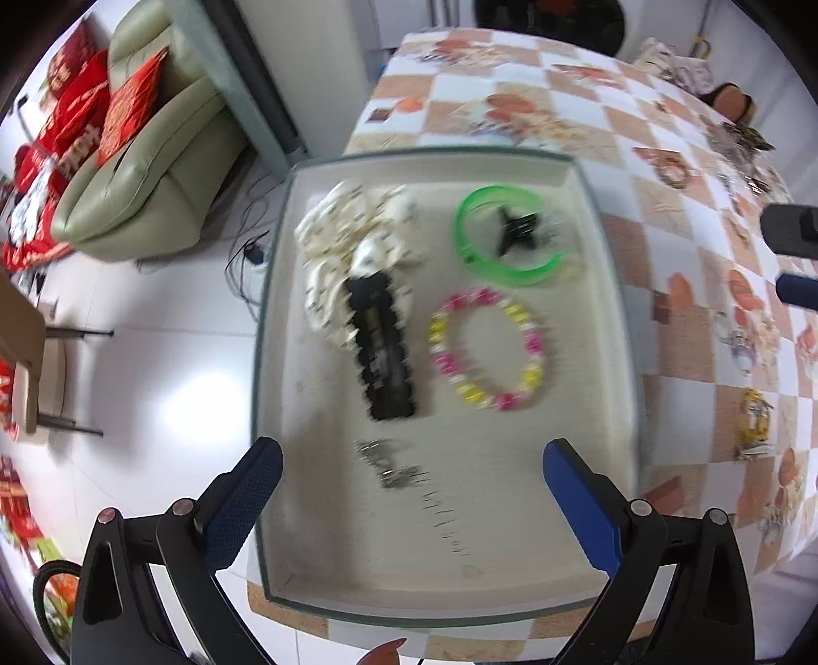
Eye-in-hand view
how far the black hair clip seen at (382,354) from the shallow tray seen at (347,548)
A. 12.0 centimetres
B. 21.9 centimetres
A.
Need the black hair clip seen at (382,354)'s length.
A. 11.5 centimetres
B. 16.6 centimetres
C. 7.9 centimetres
C.
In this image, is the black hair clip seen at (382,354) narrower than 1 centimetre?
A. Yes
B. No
B.
